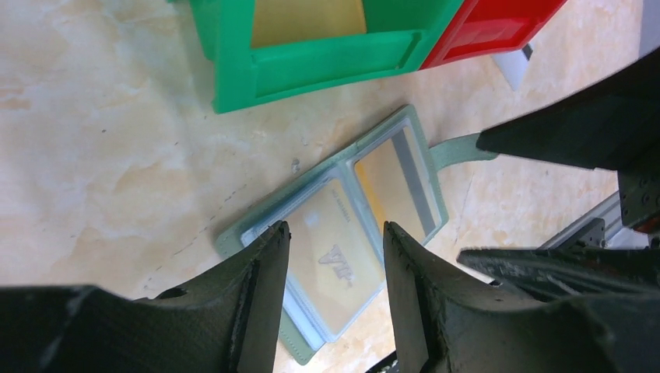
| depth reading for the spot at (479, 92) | 28.5 centimetres. |
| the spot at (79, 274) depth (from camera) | 14.2 centimetres. |
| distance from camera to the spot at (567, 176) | 40.6 centimetres. |
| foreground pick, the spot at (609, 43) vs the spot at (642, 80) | The spot at (642, 80). |
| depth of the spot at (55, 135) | 13.2 centimetres. |
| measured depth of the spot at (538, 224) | 37.9 centimetres. |
